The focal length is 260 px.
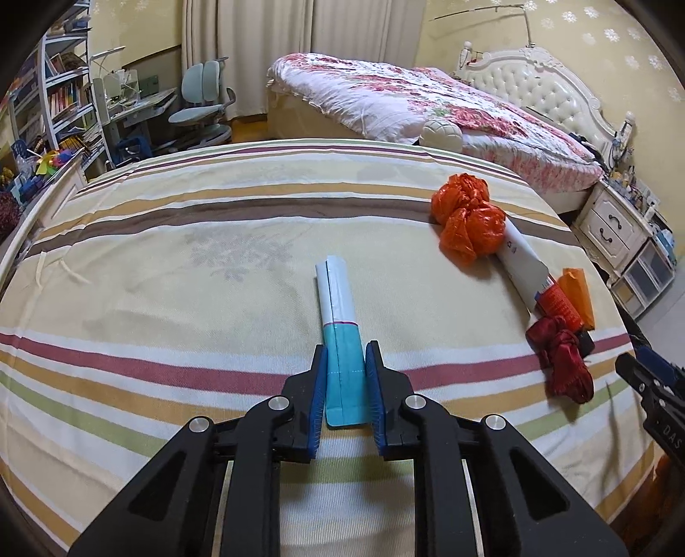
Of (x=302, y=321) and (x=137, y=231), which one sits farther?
(x=137, y=231)

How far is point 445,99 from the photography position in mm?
647

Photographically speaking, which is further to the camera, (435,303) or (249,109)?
(249,109)

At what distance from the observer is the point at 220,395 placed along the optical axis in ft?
0.352

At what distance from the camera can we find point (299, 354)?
0.413ft

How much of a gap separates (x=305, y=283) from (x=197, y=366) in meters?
0.078

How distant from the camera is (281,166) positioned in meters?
0.250

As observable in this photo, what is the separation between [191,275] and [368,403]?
13.4 centimetres

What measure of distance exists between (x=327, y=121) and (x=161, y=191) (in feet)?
2.209

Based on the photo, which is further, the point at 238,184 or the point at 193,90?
the point at 193,90

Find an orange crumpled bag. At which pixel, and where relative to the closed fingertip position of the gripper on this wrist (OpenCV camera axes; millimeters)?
[467,219], offset (85, -83, 36)

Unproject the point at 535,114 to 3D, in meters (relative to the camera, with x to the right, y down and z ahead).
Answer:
(1.367, -1.257, 1.203)

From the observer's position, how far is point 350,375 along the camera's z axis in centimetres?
11.3

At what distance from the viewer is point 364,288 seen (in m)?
0.156

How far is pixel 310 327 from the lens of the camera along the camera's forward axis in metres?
0.136

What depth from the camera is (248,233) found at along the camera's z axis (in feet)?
0.590

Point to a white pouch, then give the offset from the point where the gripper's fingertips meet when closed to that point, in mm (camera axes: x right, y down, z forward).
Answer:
[520, 262], offset (119, -53, 20)

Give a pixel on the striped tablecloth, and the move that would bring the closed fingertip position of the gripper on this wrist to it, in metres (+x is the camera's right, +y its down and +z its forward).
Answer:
[193, 266], offset (-0.103, -0.050, 0.026)

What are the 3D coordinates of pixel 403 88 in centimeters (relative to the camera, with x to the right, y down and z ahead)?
(19.4, -67.2, 68.0)

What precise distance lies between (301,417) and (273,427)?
0.010 metres
